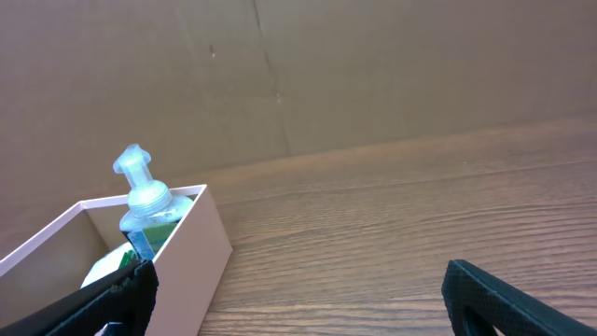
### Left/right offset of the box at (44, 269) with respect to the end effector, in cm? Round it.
left by 29

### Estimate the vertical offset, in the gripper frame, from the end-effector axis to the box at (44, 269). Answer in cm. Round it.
down by 18

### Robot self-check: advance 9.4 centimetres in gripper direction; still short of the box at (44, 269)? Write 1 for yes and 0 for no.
1

